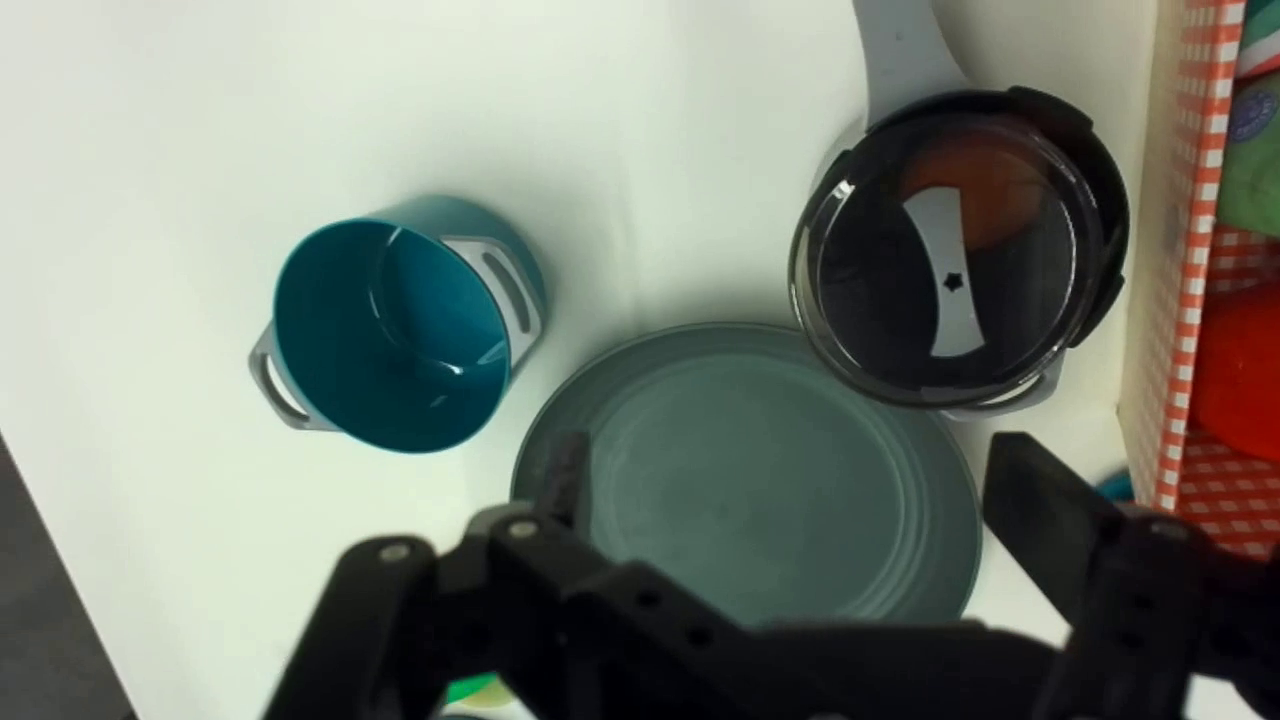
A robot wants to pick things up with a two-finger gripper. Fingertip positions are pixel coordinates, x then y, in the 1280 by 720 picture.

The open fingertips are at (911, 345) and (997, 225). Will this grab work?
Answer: No

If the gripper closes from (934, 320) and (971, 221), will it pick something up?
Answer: No

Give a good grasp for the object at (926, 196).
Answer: [[898, 286], [1008, 258]]

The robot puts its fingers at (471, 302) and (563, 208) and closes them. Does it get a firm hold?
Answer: Yes

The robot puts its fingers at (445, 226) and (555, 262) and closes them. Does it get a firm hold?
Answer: No

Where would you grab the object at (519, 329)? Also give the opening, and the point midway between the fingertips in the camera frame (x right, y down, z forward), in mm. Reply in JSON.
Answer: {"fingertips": [[476, 291], [526, 195]], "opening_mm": 54, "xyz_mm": [-66, -55, 338]}

